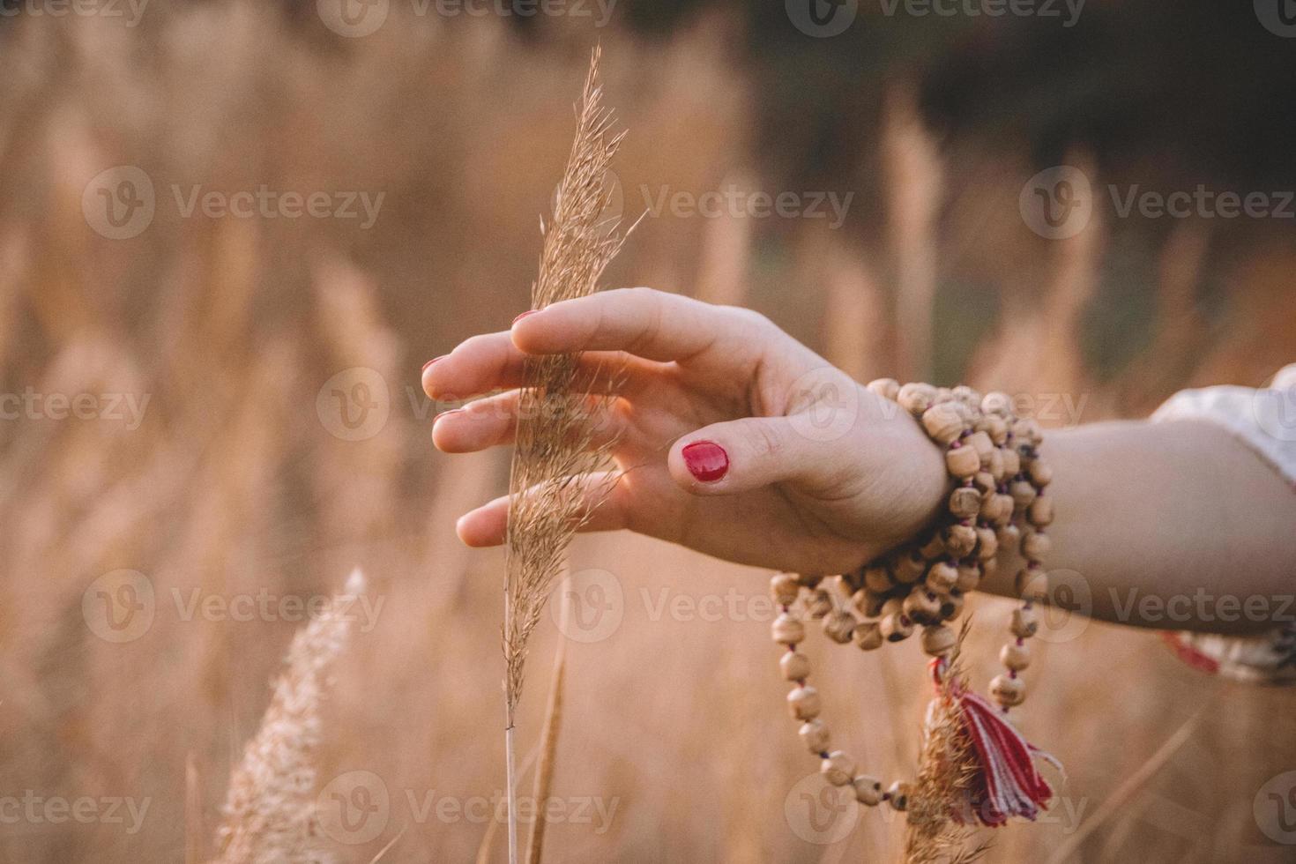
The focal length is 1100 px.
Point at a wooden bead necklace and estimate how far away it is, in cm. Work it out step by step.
Location: (937, 592)
Endpoints: (902, 810), (976, 394)
Size in pixels = √((976 - 902)² + (810 - 394)²) = 423 px
True size ≈ 15.2 cm
Depth = focal length · true size / size in pixels = 1100 · 15.2 / 423 = 39.5 cm
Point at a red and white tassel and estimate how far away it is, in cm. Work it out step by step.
Location: (998, 761)
Endpoints: (943, 659), (1029, 819)
Size in pixels = √((1029 - 943)² + (819 - 659)²) = 182 px
True size ≈ 5.5 cm
Depth = focal length · true size / size in pixels = 1100 · 5.5 / 182 = 33.2 cm
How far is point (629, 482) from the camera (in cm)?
40.5
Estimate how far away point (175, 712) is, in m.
0.55
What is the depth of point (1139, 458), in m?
0.46
